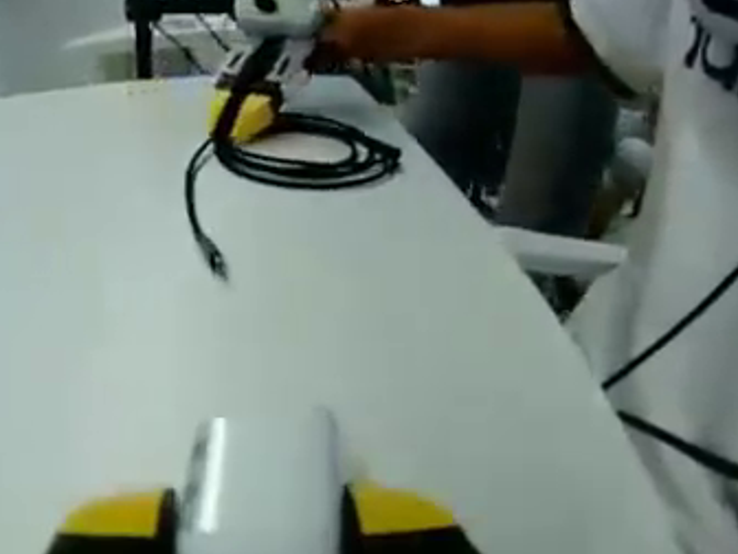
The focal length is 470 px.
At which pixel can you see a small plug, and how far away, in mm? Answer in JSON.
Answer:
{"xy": [216, 260], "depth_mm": 219}

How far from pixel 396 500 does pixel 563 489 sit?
0.07m

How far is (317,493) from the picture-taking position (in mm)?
109

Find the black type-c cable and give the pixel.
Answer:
[297, 152]

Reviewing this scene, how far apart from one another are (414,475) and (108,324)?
136 mm

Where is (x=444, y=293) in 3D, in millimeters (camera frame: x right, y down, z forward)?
(37, 8, 222)

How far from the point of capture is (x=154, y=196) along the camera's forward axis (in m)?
0.28

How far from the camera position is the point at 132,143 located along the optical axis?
1.206 ft

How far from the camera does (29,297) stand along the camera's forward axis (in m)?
0.18

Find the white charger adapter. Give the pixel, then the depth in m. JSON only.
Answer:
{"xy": [260, 497], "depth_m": 0.103}

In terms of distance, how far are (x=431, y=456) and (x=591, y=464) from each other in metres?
0.06

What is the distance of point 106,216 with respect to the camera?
0.819 ft

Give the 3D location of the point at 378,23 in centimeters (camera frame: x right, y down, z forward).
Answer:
(2.4, -26.3, 43.7)

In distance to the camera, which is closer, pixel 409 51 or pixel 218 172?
pixel 218 172

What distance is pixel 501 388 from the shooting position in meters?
0.17

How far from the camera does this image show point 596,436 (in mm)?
156

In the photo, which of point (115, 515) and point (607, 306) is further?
point (607, 306)

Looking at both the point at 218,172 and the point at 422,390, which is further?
the point at 218,172

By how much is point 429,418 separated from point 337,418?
3.3 centimetres

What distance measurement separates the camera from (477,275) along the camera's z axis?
0.24m
